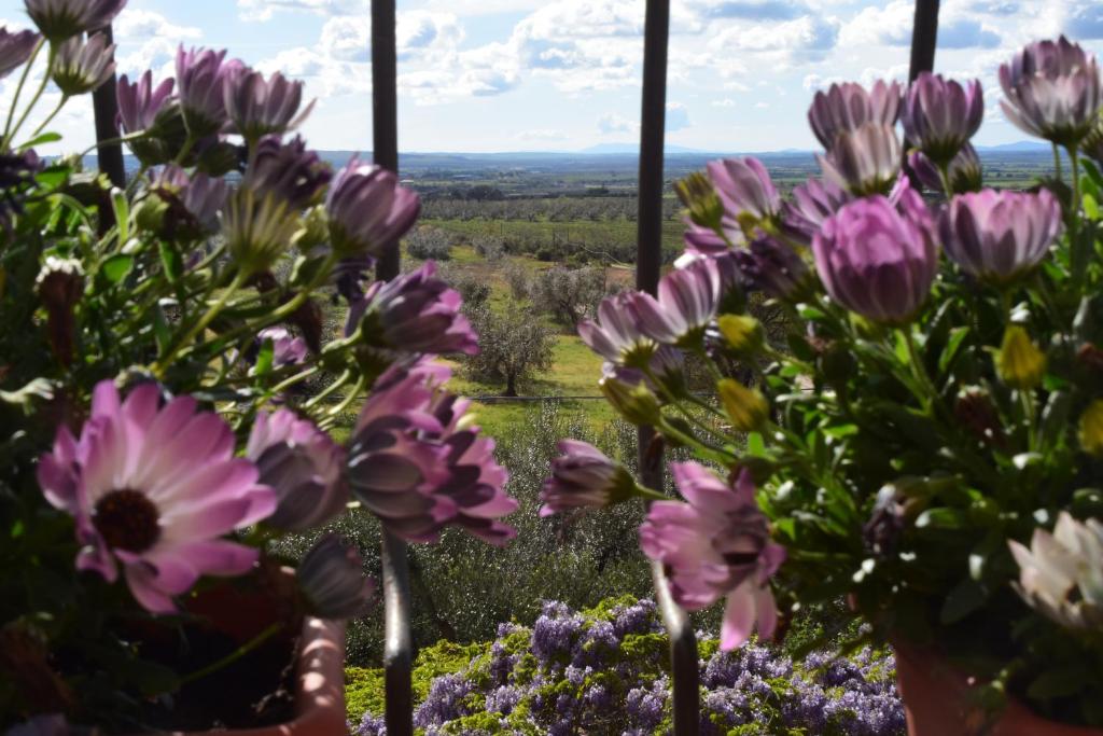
(1) Across, is the pink daisy flower at pixel (153, 494) bigger than 10 cm? True or false?
Solution: False.
(2) For my lab report, what is the width of the unopened flower bud at pixel (60, 303)? Roughly is fine.
Solution: 1 cm.
(3) How wide is the vertical metal rod at pixel (107, 127), for grasping purposes? Roughly is fine.
Solution: 1 cm.
